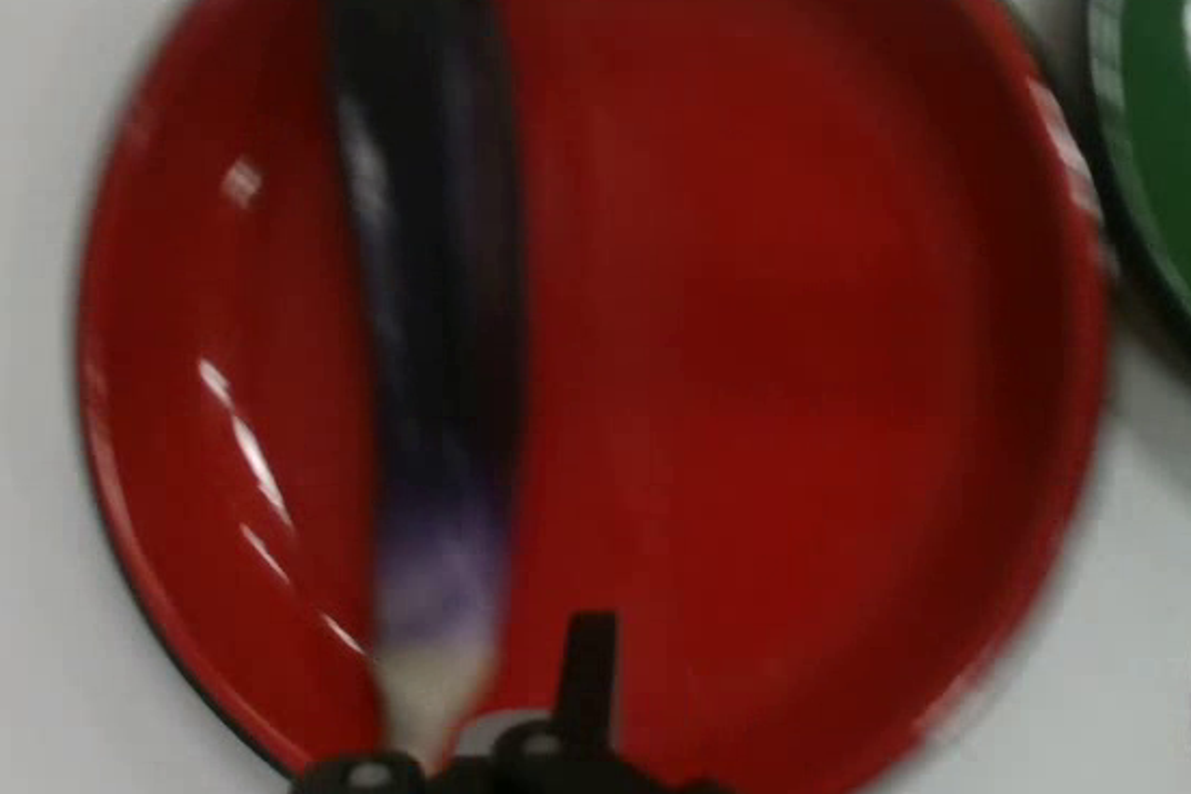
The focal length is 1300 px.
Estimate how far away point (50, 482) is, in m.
0.352
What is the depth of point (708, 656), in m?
0.318
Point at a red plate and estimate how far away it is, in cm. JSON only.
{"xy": [812, 329], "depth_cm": 32.2}
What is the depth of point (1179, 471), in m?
0.309
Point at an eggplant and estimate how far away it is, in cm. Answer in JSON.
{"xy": [428, 329], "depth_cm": 30.7}
